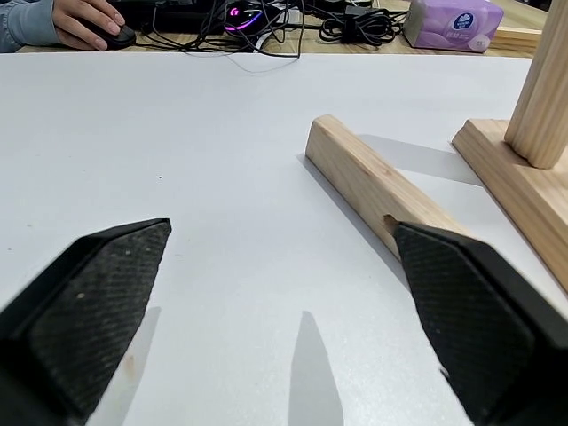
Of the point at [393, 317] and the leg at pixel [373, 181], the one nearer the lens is the point at [393, 317].
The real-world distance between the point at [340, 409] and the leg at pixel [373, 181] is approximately 4.9 inches.
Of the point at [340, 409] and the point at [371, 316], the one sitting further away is the point at [371, 316].
